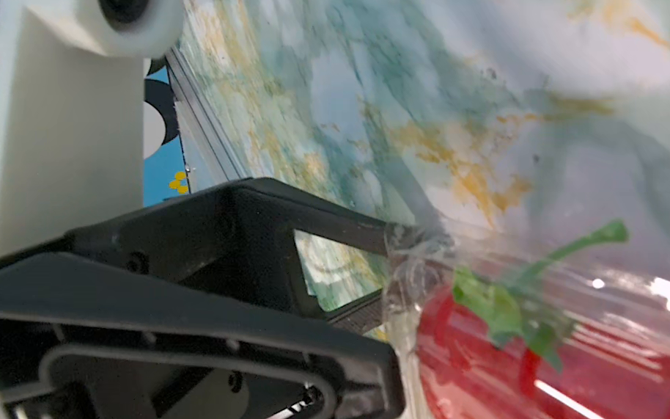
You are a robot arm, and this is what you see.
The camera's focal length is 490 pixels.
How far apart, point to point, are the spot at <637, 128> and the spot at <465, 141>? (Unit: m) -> 0.048 metres.
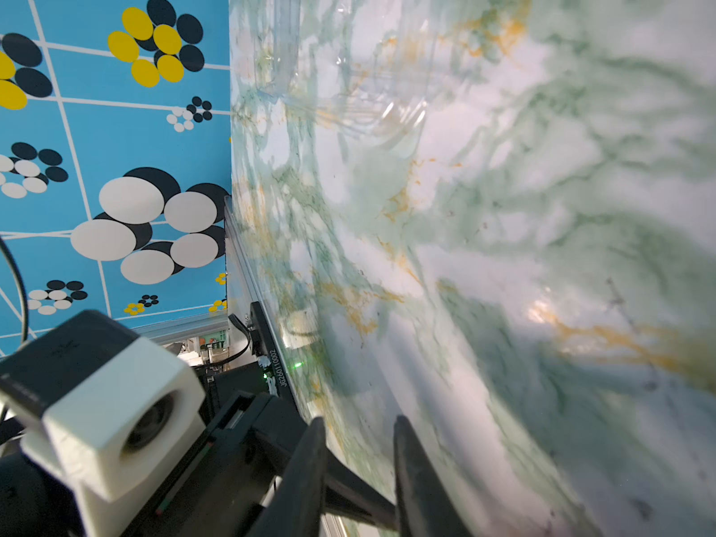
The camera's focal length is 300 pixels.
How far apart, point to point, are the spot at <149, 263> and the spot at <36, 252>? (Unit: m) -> 0.138 metres.
